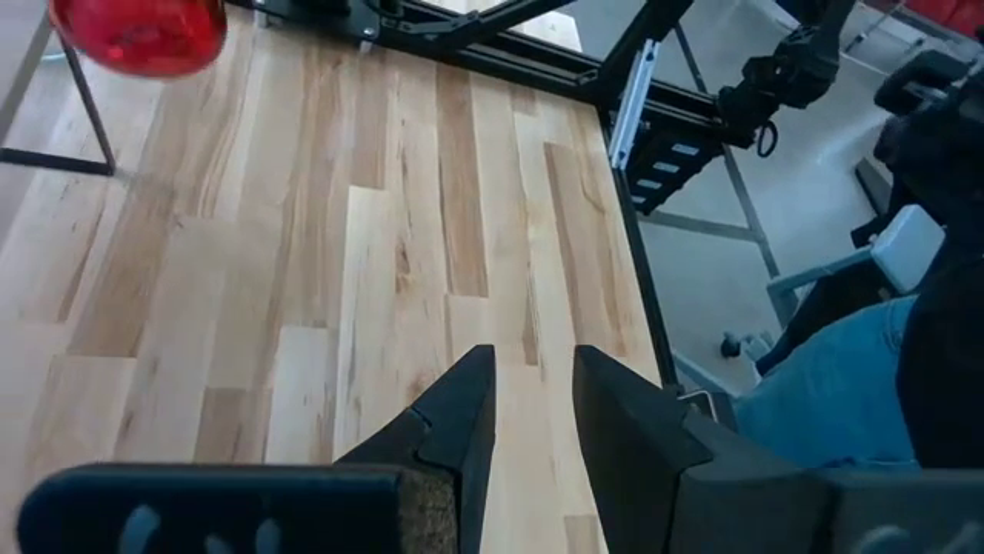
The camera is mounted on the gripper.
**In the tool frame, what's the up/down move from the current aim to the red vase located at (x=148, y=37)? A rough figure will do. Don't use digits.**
up by eight centimetres

